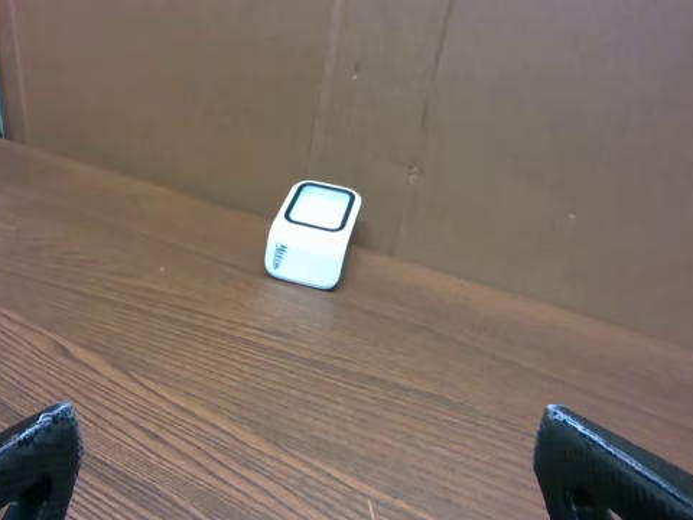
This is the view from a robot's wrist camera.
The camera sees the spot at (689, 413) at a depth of 45.0cm.
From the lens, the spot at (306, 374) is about 39.5cm away.
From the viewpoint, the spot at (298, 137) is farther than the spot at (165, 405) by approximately 32.0cm.
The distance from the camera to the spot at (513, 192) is 57.9cm.
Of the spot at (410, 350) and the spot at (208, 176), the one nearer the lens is the spot at (410, 350).
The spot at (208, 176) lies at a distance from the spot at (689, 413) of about 66.0cm.
